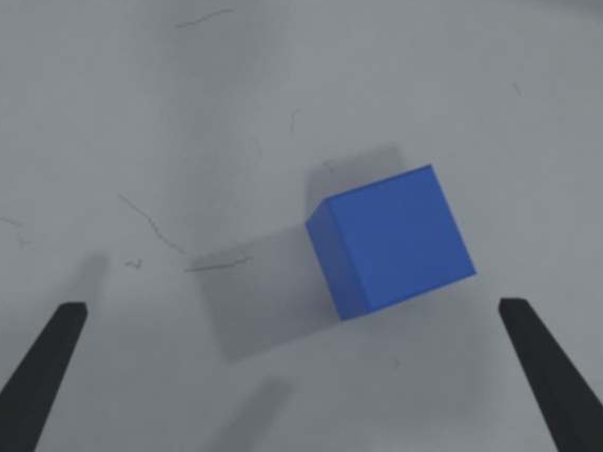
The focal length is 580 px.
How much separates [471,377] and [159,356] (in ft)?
0.289

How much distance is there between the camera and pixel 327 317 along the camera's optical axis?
163mm

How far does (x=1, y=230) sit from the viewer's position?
0.154 metres

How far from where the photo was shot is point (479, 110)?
0.610 ft

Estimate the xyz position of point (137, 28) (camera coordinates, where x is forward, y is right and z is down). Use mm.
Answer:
(173, -50, -60)

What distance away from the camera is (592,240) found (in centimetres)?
18.2

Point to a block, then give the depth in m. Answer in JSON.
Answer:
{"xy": [388, 242], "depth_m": 0.139}

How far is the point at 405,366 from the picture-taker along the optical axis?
6.44 inches

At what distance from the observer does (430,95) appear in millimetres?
184

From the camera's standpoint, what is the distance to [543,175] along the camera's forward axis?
184 mm

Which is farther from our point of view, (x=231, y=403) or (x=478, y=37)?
(x=478, y=37)

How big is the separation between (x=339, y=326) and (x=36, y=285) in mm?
84

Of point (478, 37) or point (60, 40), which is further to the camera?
point (478, 37)

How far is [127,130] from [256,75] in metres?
0.043

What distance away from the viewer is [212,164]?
0.168 meters

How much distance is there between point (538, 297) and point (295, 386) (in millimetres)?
78

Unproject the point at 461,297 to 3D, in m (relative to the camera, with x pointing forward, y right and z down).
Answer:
(0.171, 0.047, 0.021)
